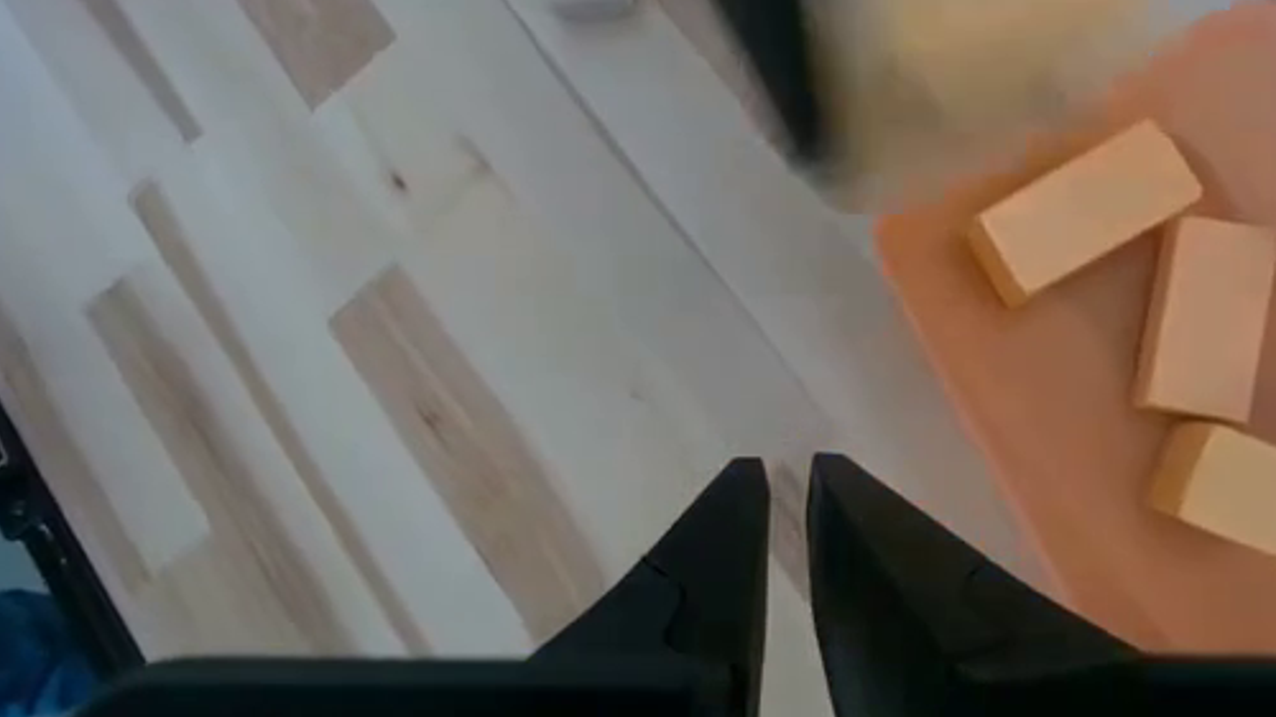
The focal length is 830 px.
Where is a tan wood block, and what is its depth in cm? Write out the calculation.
Pixel: (1218, 256)
Edge pixels: (1190, 415), (1222, 224)
Apparent span = sqrt((1222 - 1190)**2 + (415 - 224)**2) = 194 px
Physical span ~ 6.1 cm
Distance = focal length * physical span / apparent span = 830 * 6.1 / 194 = 26.1 cm
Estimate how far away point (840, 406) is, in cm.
28.9
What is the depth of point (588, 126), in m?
0.313
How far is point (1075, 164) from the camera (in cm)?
25.3
